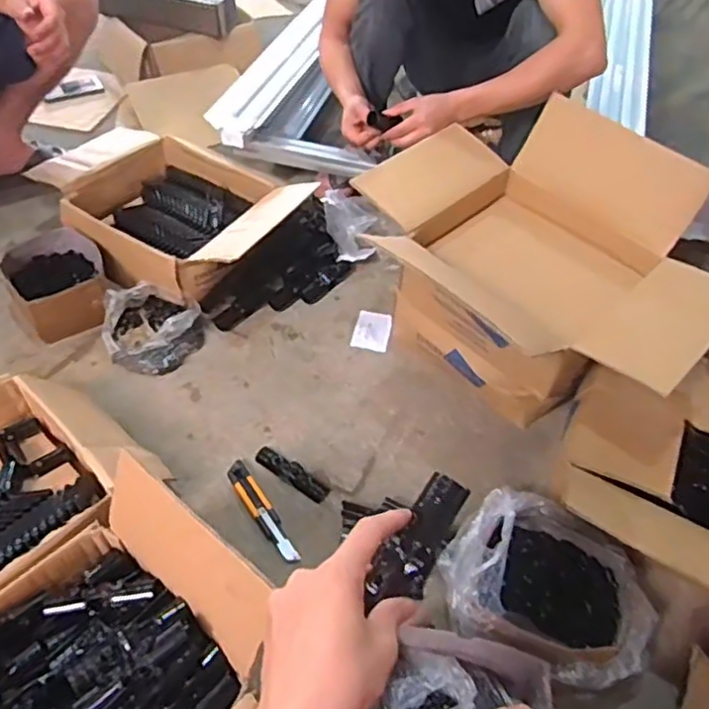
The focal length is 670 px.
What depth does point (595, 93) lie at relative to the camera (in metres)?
1.508

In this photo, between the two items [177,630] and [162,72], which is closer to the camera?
[177,630]

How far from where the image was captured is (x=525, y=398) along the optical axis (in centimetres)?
104.1

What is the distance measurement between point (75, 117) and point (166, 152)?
1.545ft

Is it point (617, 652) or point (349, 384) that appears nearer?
point (617, 652)

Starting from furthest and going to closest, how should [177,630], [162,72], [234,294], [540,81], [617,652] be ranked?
1. [162,72]
2. [234,294]
3. [540,81]
4. [617,652]
5. [177,630]

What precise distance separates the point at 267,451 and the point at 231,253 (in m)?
0.334

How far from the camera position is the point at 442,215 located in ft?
3.549

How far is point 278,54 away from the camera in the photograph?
4.645ft

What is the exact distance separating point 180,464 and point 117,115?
1043 millimetres

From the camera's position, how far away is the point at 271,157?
146.0 centimetres

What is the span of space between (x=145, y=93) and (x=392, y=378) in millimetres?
1024

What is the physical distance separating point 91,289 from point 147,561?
1.928 feet

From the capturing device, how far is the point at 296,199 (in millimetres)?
1232

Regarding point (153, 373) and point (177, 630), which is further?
point (153, 373)

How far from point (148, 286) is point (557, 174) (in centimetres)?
75.5

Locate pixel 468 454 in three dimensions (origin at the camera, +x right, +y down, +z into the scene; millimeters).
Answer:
(186, 161, 1082)

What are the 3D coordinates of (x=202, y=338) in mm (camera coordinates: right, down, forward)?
(-279, -30, 1224)

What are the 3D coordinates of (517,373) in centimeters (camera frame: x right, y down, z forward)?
(24.7, 2.9, 101.1)

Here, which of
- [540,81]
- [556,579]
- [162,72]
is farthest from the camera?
[162,72]

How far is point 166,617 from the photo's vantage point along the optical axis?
745 millimetres

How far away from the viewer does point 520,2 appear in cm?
115.7

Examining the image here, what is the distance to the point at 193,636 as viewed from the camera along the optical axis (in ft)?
2.405
